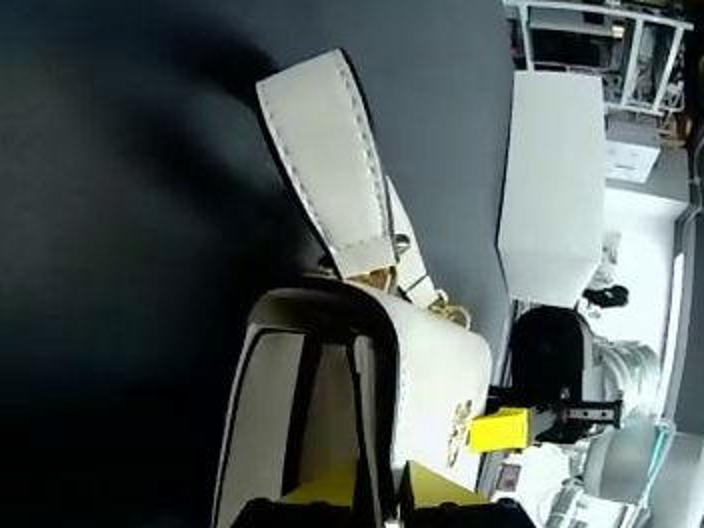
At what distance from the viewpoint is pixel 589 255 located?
0.51m

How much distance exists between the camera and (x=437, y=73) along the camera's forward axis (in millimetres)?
260

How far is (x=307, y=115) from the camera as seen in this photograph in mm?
99

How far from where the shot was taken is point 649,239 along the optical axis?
4.63m

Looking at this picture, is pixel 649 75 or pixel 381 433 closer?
pixel 381 433

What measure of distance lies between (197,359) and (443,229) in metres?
0.24

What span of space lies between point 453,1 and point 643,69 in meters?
3.94

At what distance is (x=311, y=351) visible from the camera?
4.63 inches

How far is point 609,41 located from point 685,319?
345.6cm

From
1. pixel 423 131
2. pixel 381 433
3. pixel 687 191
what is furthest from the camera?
pixel 687 191

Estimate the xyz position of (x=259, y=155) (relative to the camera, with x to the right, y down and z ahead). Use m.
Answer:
(-0.027, -0.032, 0.120)

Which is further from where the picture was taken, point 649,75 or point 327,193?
point 649,75

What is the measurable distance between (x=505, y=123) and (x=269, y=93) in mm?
541

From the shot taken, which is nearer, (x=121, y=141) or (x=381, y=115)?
(x=121, y=141)

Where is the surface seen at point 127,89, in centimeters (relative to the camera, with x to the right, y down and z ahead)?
(-4.8, -3.9, 7.6)

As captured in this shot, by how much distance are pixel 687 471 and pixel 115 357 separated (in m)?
0.54

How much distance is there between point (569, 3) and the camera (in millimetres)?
2413

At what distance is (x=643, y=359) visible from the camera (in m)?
0.40

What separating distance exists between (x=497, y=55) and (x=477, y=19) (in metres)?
0.13

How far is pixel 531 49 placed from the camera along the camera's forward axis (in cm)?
304.8

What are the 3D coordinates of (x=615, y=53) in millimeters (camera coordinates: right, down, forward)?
(2222, -1945, 2854)

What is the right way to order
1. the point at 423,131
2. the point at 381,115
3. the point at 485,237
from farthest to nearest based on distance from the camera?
1. the point at 485,237
2. the point at 423,131
3. the point at 381,115

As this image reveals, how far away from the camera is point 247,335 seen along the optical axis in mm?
121
